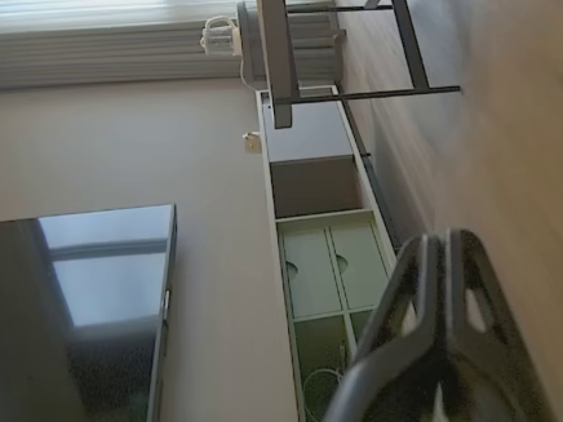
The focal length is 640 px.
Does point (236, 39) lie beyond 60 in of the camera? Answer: Yes.
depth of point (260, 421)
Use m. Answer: 1.846 m.
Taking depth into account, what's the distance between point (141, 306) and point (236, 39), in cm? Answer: 155.0 cm.
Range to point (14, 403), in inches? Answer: 73.1 in.
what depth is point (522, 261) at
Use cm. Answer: 124.3 cm.
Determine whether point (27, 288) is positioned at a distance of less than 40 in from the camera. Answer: No.
